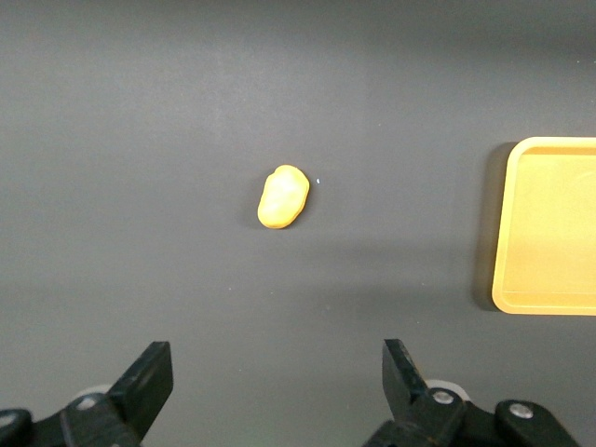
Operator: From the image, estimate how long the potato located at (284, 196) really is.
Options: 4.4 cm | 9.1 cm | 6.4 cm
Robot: 9.1 cm
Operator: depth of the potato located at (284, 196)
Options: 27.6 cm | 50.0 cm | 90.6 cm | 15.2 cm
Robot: 50.0 cm
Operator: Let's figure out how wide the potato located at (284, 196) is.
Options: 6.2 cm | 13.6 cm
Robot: 6.2 cm
